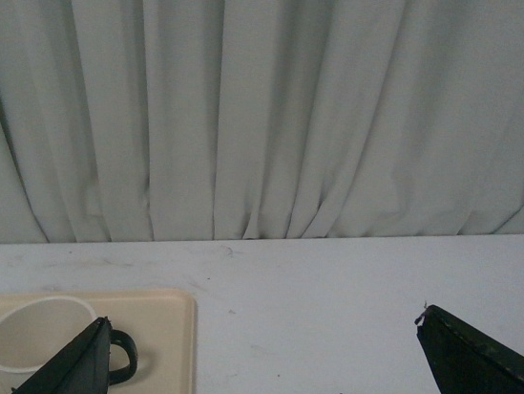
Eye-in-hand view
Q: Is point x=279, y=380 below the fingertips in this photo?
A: Yes.
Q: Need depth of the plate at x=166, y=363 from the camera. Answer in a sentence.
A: The plate at x=166, y=363 sits about 41.9 centimetres away.
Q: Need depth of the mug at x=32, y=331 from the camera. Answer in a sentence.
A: The mug at x=32, y=331 sits about 38.2 centimetres away.
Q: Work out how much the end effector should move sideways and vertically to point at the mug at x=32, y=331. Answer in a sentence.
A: I'd say 19.7 centimetres left and 20.6 centimetres down.
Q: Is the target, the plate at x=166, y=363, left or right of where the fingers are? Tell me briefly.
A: Left, as far as I can tell.
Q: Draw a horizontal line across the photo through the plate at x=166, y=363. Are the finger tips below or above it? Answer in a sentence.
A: The finger tips appear above the plate at x=166, y=363 in the photo.
